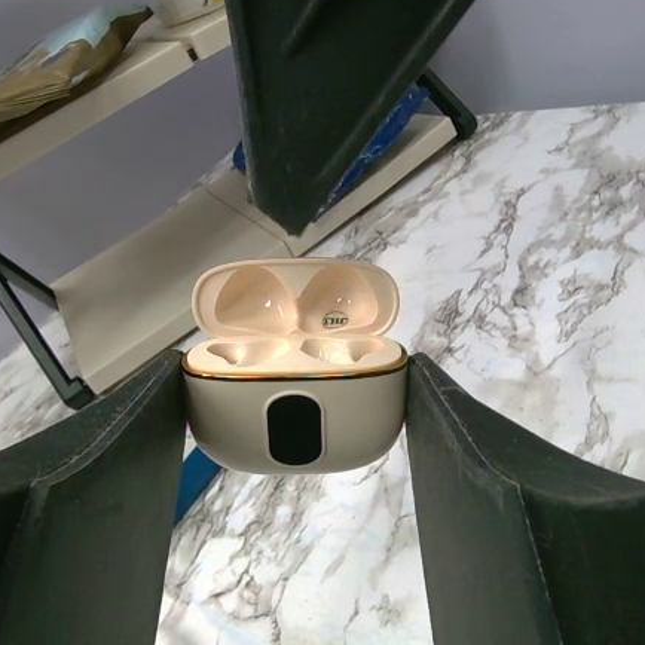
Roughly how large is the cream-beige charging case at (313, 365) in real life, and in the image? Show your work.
True size ~ 5.0 cm
Opposite edges: (185, 368), (406, 363)
Size in the image = sqrt((406 - 185)**2 + (368 - 363)**2) = 221 px
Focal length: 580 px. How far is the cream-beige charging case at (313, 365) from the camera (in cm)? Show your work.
Depth = focal length * true size / size in the image = 580 * 5.0 / 221 = 13.1 cm
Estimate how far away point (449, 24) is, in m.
0.105
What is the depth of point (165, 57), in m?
0.462
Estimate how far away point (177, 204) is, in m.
0.837
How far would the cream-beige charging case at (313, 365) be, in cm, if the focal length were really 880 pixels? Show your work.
Depth = focal length * true size / size in the image = 880 * 5.0 / 221 = 19.9 cm
